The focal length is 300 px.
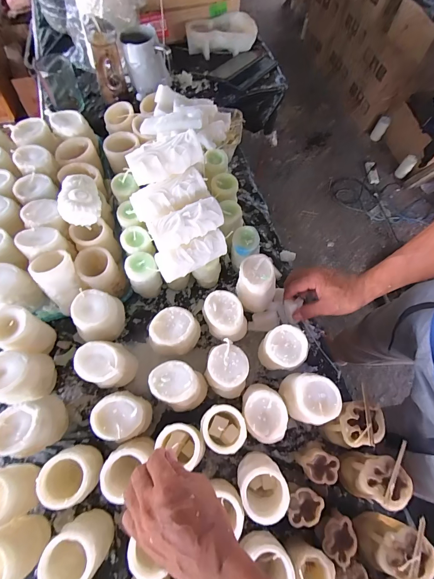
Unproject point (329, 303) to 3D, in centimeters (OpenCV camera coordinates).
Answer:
(18.5, 2.4, 48.4)

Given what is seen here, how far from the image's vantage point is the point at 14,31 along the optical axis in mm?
1435

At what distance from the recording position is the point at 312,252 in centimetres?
139.0

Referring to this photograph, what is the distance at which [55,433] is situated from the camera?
42.6cm

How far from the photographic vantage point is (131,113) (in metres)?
0.637

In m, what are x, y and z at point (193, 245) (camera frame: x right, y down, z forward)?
(-0.037, -0.068, 0.455)

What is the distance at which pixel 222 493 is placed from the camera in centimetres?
37.3

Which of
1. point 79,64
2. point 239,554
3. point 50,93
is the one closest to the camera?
point 239,554

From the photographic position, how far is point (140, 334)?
21.95 inches

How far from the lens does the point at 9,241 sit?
1.647ft

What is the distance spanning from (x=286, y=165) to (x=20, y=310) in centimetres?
148.2

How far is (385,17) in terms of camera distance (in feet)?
4.718

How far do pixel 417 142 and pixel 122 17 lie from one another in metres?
1.633

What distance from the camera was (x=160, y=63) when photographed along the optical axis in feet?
2.124

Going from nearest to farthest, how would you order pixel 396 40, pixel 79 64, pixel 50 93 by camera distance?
pixel 50 93 < pixel 79 64 < pixel 396 40

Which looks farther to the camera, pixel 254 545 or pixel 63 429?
pixel 63 429

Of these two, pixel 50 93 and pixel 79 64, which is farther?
pixel 79 64

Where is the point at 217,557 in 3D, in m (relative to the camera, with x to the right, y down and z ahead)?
(0.001, 0.246, 0.271)

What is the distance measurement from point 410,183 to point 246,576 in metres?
1.800

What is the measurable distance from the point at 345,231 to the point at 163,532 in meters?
1.440

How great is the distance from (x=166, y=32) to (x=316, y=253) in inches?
39.37

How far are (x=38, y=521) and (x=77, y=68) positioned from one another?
0.950 metres

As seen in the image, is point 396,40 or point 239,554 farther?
point 396,40
